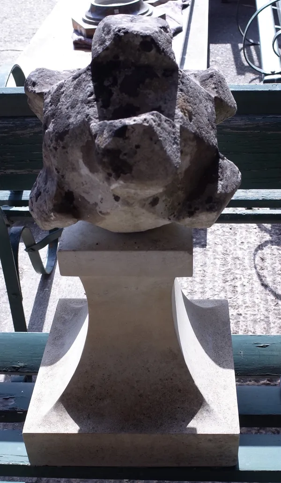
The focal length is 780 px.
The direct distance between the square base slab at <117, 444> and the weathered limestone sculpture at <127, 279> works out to 7.4 inches.
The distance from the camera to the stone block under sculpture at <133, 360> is 34.6 inches.
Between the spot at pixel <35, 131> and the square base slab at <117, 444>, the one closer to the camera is the square base slab at <117, 444>.
